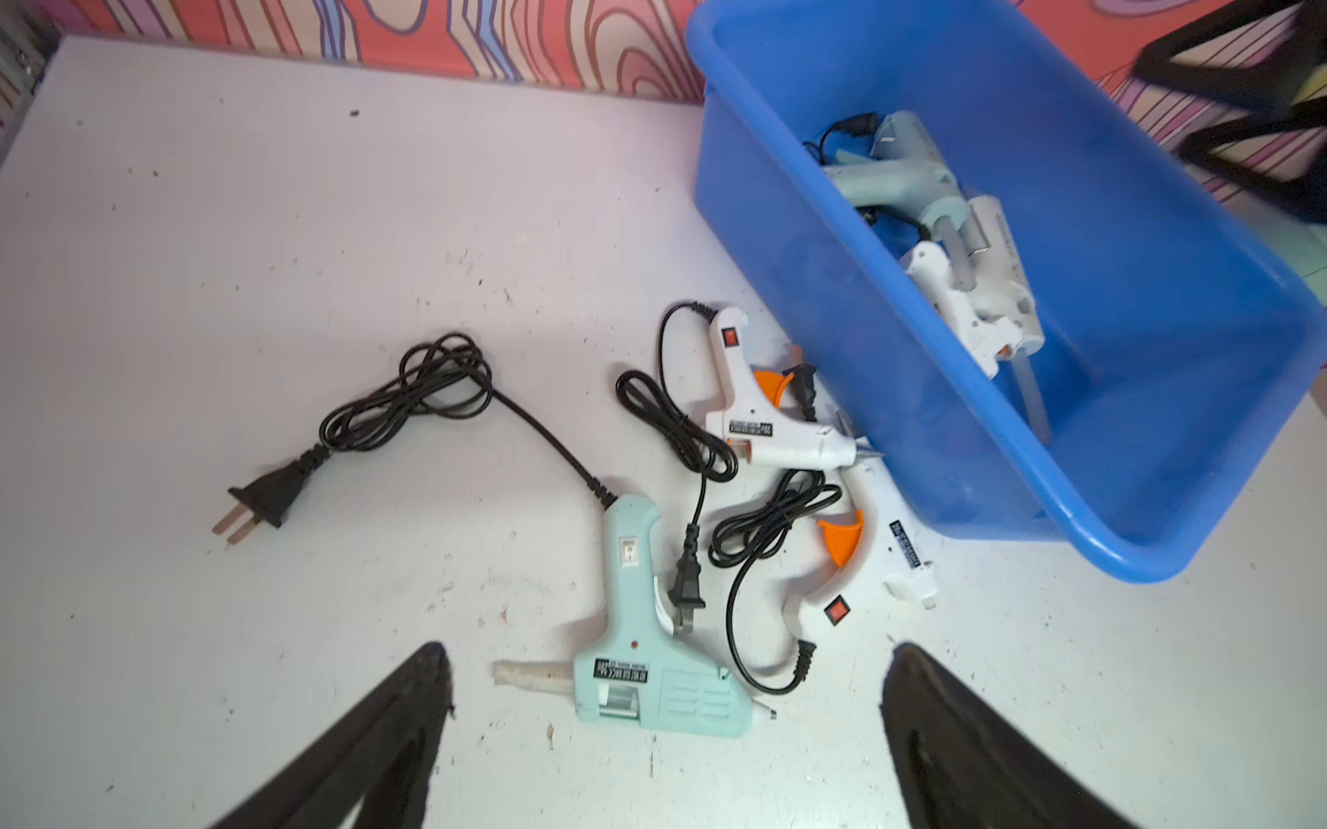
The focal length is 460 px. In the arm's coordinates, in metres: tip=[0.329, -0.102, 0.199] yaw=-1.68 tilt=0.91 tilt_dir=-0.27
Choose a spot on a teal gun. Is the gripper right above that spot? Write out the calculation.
Teal gun: pixel (638, 678)
Going straight down, the gripper lands at: (601, 647)
Gap right in the picture: about 0.021 m
Gap up in the picture: about -0.014 m
Picture right, in the arm's axes = (cos(yaw), sin(yaw)) = (cos(-1.68), sin(-1.68)) = (-0.109, -0.994)
Picture up, in the arm's axes = (-sin(yaw), cos(yaw)) = (0.994, -0.109)
Move = gap right * picture right + gap up * picture up = 0.021 * (-0.109, -0.994) + (-0.014) * (0.994, -0.109) = (-0.016, -0.019) m
Target = tip + move = (0.329, -0.102) + (-0.016, -0.019) = (0.313, -0.121) m
Distance to move = sqrt((-0.016)^2 + (-0.019)^2) = 0.025 m
Lined up (within 0.02 m)? 0.025 >= 0.02, so no
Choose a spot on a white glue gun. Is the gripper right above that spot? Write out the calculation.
White glue gun: pixel (785, 441)
Going straight down, the gripper lands at: (601, 647)
Gap right in the picture: about 0.114 m
Gap up in the picture: about 0.114 m
Picture right, in the arm's axes = (cos(yaw), sin(yaw)) = (cos(-1.68), sin(-1.68)) = (-0.109, -0.994)
Picture up, in the arm's axes = (-sin(yaw), cos(yaw)) = (0.994, -0.109)
Move = gap right * picture right + gap up * picture up = 0.114 * (-0.109, -0.994) + 0.114 * (0.994, -0.109) = (0.101, -0.126) m
Target = tip + move = (0.329, -0.102) + (0.101, -0.126) = (0.430, -0.228) m
Distance to move = sqrt(0.101^2 + (-0.126)^2) = 0.161 m
Lined up (within 0.02 m)? 0.161 >= 0.02, so no
